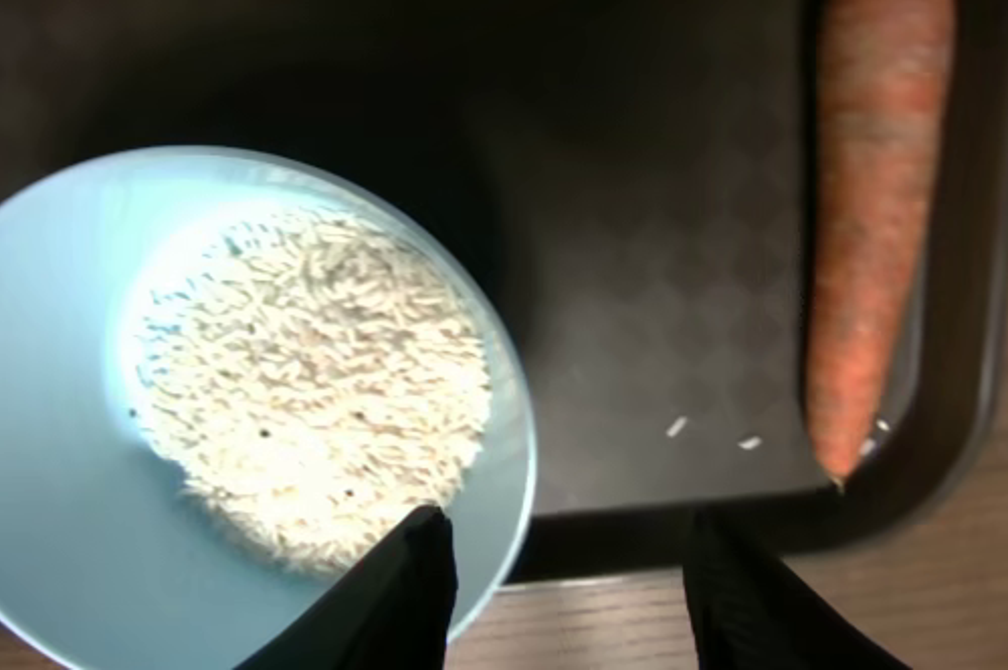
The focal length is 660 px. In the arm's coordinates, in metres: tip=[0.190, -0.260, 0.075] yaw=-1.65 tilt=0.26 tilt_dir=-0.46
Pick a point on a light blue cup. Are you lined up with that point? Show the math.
Light blue cup: at (97, 562)
Where the gripper would land: (529, 367)
Offset right in the image: about -0.100 m
Offset up in the image: about -0.035 m
Image right, in the arm's axes = (cos(yaw), sin(yaw)) = (cos(-1.65), sin(-1.65)) = (-0.079, -0.997)
Image up, in the arm's axes = (-sin(yaw), cos(yaw)) = (0.997, -0.079)
Move = offset right * image right + offset up * image up = -0.100 * (-0.079, -0.997) + (-0.035) * (0.997, -0.079) = (-0.027, 0.102) m
New position = tip + move = (0.190, -0.260) + (-0.027, 0.102) = (0.163, -0.158) m
Distance to move = sqrt((-0.027)^2 + 0.102^2) = 0.106 m
Lined up (within 0.02 m)? 0.106 >= 0.02, so no
